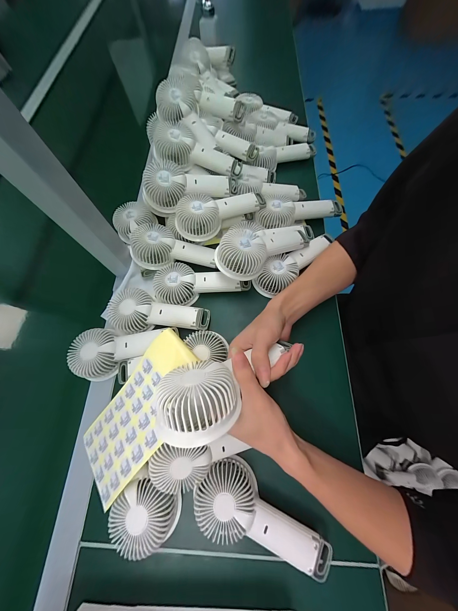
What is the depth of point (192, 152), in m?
0.398
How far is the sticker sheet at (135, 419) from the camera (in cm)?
29.1
